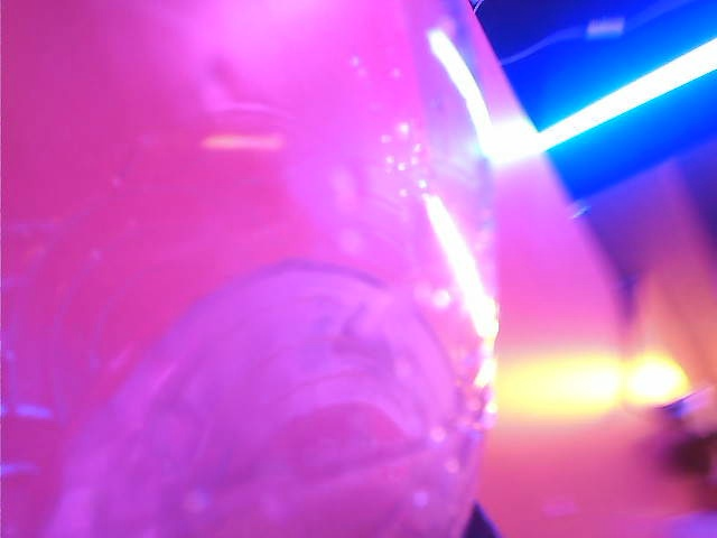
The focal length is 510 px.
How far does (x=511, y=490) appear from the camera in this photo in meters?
0.416
